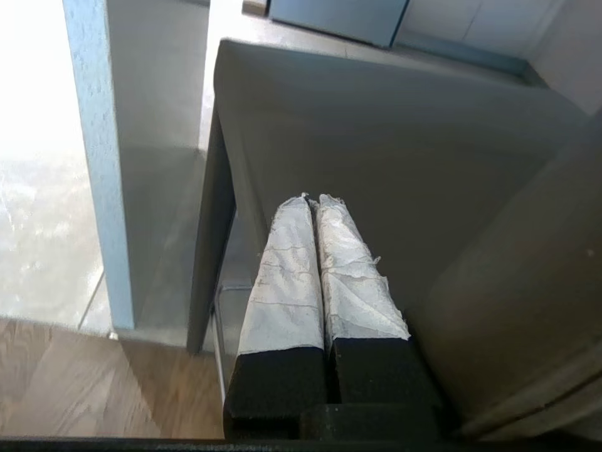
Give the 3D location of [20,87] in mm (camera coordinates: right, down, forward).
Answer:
(-850, -420, 1169)

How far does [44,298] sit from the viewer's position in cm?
75.7

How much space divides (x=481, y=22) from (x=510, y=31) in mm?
165

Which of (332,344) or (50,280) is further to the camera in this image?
(50,280)

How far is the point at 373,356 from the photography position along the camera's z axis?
0.273ft

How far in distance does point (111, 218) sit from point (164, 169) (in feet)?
0.780

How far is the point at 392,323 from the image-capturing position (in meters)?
0.091

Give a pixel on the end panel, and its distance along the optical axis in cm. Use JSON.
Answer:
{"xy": [98, 164], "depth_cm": 47.2}

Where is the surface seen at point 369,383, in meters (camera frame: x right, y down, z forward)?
(0.013, 0.030, 0.077)

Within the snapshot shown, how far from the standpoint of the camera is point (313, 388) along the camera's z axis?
0.248ft

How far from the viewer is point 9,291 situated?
29.47 inches

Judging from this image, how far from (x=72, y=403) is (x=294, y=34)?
5.799 ft

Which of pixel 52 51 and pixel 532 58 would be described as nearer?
pixel 52 51

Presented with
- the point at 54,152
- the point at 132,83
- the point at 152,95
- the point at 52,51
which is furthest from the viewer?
the point at 52,51

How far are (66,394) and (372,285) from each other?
748 mm

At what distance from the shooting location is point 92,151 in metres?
0.459

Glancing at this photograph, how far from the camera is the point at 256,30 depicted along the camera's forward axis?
1842 mm

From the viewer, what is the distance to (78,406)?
0.651 meters
